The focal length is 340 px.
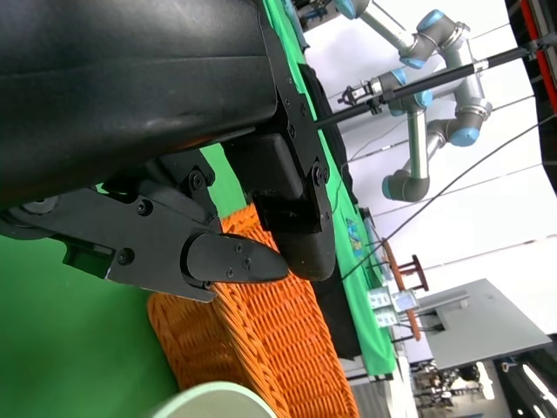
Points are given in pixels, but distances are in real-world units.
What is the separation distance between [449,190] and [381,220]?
1.414ft

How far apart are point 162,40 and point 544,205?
231.2 centimetres

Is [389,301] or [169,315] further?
[389,301]

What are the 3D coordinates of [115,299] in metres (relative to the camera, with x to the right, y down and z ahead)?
(-0.119, 0.062, 0.236)

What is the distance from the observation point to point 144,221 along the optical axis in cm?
9.2

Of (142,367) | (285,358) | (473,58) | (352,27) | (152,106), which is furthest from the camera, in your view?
(352,27)

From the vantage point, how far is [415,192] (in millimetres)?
1473

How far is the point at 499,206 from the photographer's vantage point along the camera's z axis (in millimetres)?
1922

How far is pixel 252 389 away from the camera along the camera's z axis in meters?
0.211

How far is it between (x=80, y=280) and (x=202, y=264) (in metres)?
0.151

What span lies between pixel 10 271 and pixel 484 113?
5.911 ft

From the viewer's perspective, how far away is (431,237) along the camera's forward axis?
202.8 cm

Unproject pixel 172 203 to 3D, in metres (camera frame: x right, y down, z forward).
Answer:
(-0.035, -0.002, 0.105)

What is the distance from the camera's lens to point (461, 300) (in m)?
1.400

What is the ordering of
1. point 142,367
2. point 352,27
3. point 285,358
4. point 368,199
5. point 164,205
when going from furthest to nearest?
point 368,199
point 352,27
point 285,358
point 142,367
point 164,205

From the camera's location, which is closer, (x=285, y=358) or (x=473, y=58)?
(x=285, y=358)

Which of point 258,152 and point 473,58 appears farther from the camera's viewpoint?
point 473,58

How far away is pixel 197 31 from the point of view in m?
0.070

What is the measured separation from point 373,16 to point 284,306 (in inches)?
57.05

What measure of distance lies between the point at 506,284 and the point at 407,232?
629 mm

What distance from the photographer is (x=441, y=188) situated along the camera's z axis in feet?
6.584

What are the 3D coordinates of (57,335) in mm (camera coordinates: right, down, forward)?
(-129, 71, 190)

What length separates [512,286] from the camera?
1.958 m
